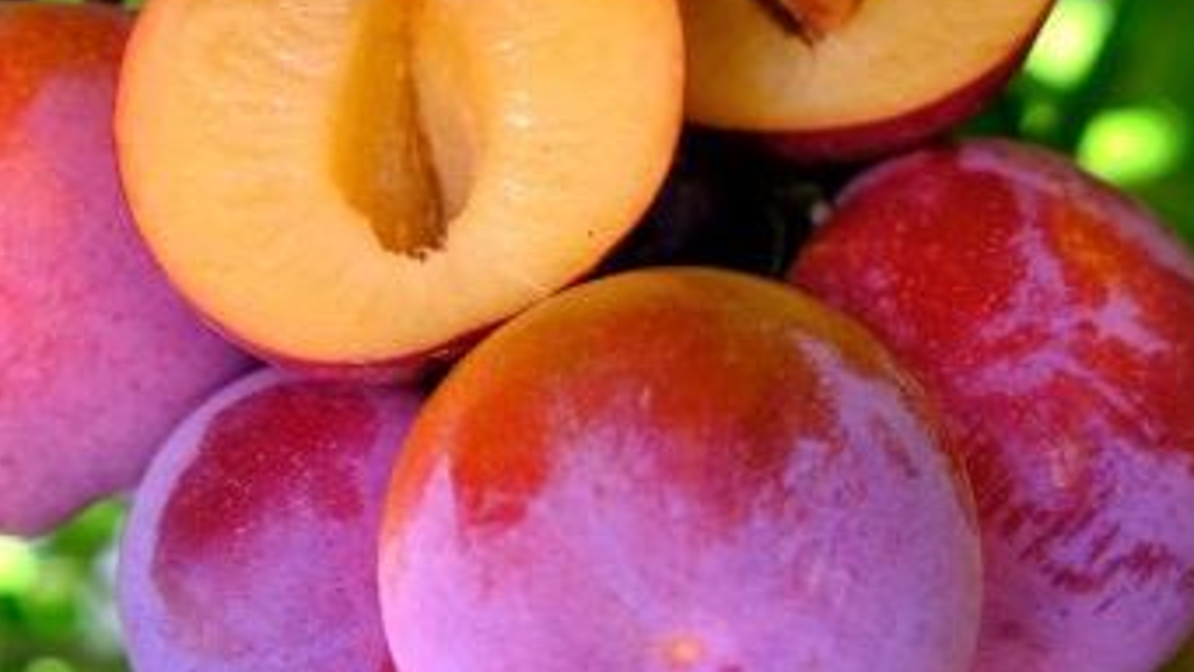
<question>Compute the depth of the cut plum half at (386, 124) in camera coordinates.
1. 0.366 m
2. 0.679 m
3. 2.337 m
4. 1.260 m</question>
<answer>1</answer>
